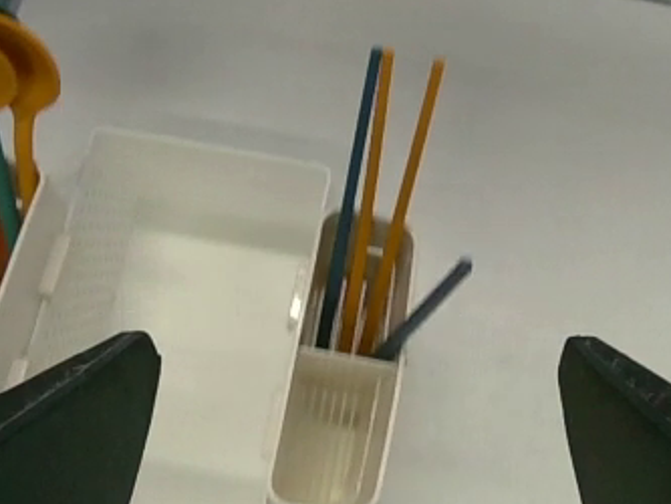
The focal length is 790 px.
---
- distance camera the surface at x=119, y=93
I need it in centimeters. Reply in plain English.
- The camera sees the surface at x=119, y=93 at a depth of 51.1 cm.
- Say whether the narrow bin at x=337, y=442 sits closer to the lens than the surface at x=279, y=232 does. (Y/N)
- Y
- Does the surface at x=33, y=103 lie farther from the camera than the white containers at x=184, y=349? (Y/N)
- N
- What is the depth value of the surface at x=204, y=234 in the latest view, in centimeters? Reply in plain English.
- Seen from the camera, the surface at x=204, y=234 in the latest view lies at a depth of 47.7 cm.
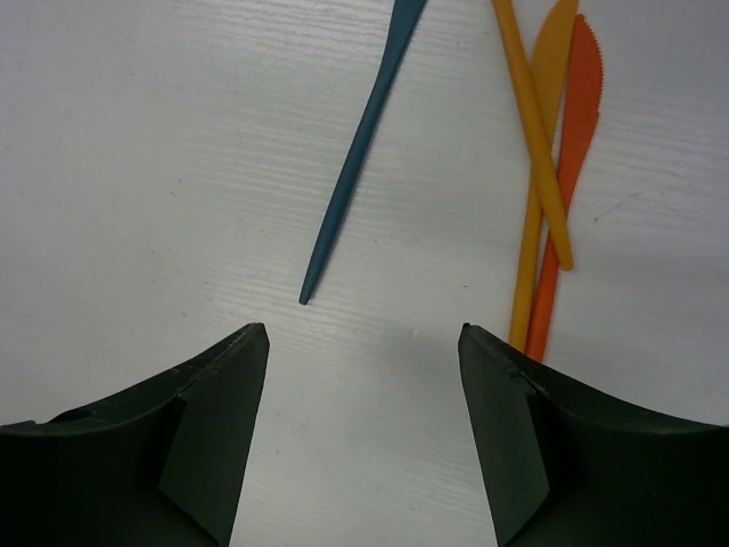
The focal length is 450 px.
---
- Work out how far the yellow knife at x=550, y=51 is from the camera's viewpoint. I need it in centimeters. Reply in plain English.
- The yellow knife at x=550, y=51 lies at roughly 17.6 cm from the camera.
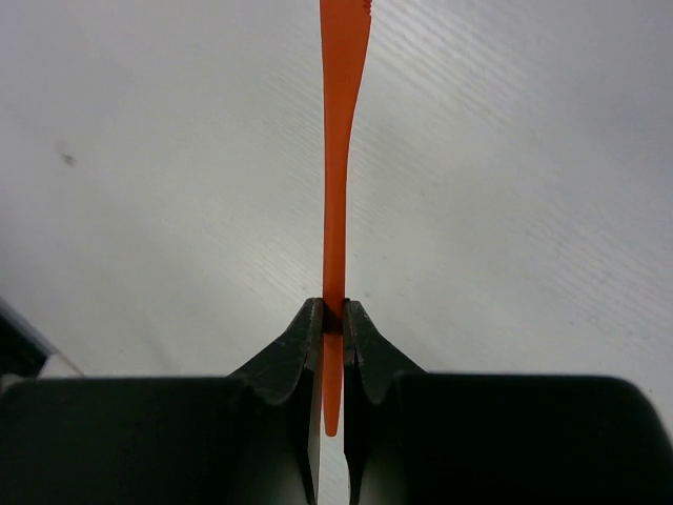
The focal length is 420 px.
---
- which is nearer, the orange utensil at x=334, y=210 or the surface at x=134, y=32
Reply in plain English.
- Checking the orange utensil at x=334, y=210 against the surface at x=134, y=32, the one with less depth is the orange utensil at x=334, y=210.
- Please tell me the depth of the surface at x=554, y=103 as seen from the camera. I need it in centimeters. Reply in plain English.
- The image puts the surface at x=554, y=103 at a depth of 20.5 cm.
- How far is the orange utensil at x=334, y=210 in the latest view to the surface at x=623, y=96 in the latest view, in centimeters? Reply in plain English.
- The direct distance between the orange utensil at x=334, y=210 in the latest view and the surface at x=623, y=96 in the latest view works out to 16.6 cm.
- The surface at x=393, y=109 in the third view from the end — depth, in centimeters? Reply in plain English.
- The distance from the camera to the surface at x=393, y=109 in the third view from the end is 51.0 cm.
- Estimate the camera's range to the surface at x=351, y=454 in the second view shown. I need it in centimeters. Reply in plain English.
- The z-distance from the camera to the surface at x=351, y=454 in the second view shown is 25.1 cm.
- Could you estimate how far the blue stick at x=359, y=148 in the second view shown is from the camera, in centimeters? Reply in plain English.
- Looking through the camera, the blue stick at x=359, y=148 in the second view shown is about 20.3 cm away.
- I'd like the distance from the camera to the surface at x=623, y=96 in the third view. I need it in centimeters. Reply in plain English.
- The z-distance from the camera to the surface at x=623, y=96 in the third view is 19.7 cm.
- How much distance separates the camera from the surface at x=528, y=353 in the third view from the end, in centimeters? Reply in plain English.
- The image puts the surface at x=528, y=353 in the third view from the end at a depth of 45.9 cm.
